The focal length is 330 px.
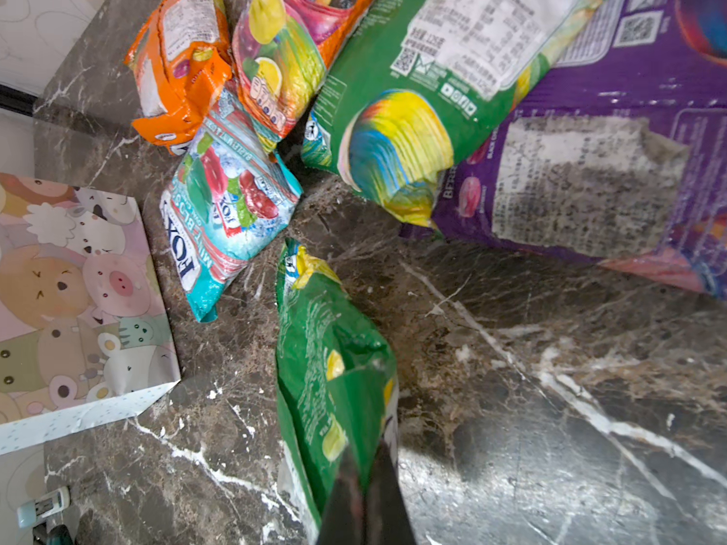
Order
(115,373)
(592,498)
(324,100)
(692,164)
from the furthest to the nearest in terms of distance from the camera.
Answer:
(115,373), (324,100), (592,498), (692,164)

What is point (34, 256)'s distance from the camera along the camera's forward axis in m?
0.273

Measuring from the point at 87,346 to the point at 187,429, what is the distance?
0.114 m

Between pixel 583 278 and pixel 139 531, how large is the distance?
19.85 inches

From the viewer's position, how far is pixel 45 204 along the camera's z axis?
11.83 inches

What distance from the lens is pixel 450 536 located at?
18.3 cm

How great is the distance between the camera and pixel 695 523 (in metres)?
0.129

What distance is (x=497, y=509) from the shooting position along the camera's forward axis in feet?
0.557

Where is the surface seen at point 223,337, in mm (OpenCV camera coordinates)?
(-126, 55, 296)

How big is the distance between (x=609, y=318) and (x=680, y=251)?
0.145 feet

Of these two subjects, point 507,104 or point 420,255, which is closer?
point 507,104

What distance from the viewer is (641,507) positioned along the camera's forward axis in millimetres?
139

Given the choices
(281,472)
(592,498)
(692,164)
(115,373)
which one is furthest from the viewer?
(115,373)

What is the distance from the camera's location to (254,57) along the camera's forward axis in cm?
21.0

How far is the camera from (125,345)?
0.301 m

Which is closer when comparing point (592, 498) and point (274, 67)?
point (592, 498)

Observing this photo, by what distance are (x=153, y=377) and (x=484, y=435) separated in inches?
11.54

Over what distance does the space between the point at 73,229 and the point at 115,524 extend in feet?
1.140

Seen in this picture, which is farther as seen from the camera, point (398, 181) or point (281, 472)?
point (281, 472)

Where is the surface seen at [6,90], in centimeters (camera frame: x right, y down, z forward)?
(-66.3, -31.7, 61.6)

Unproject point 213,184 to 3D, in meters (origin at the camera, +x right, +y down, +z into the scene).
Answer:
(-0.107, -0.059, 0.236)

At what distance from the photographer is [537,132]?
0.430 ft

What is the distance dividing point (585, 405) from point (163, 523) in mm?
416
